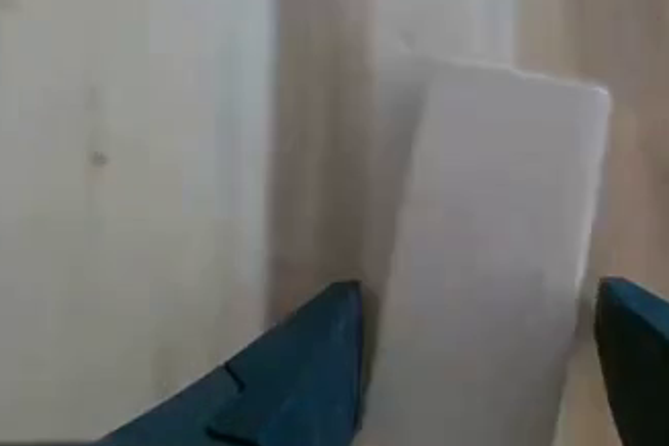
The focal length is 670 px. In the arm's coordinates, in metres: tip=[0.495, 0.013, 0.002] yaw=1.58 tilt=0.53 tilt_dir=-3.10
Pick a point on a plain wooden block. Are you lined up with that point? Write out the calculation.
Plain wooden block: pixel (487, 266)
Where the gripper would land: (490, 307)
Gap right in the image ≈ 0.000 m
Gap up in the image ≈ 0.006 m
Image right, in the arm's axes = (cos(yaw), sin(yaw)) = (cos(1.58), sin(1.58)) = (-0.009, 1.000)
Image up, in the arm's axes = (-sin(yaw), cos(yaw)) = (-1.000, -0.009)
Move = gap right * image right + gap up * image up = 0.000 * (-0.009, 1.000) + 0.006 * (-1.000, -0.009) = (-0.006, 0.000) m
Goal = tip + move = (0.495, 0.013) + (-0.006, 0.000) = (0.489, 0.013) m
Length of the move = sqrt((-0.006)^2 + 0.000^2) = 0.006 m
Lined up (within 0.02 m)? 0.006 < 0.02, so yes
